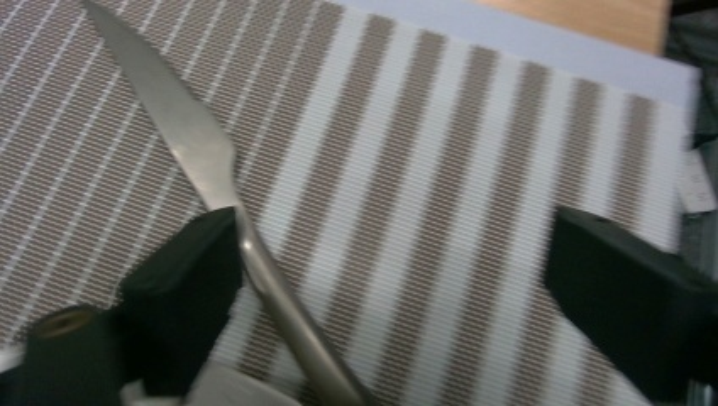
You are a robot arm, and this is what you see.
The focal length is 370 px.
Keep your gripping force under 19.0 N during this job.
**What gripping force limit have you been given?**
Under 19.0 N

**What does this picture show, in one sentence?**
It shows a metal table knife on a striped placemat, seen between the dark fingers of a gripper.

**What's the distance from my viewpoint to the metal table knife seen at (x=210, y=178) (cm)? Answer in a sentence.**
From the look of it, the metal table knife seen at (x=210, y=178) is 13.7 centimeters from the camera.

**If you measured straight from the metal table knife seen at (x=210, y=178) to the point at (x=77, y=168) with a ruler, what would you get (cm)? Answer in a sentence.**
Between the metal table knife seen at (x=210, y=178) and the point at (x=77, y=168), the distance is 5.0 centimeters.

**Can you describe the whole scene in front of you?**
A silver metal table knife lies diagonally across a striped brown and white woven mat. My dark gripper fingers show at the left and right, and a light wood-coloured surface is visible beyond the mat at the top.

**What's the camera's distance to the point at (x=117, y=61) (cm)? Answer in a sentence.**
The camera is separated from the point at (x=117, y=61) by 14.7 centimeters.

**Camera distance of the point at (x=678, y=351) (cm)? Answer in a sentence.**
Measured from the camera, the point at (x=678, y=351) is 6.1 centimeters away.

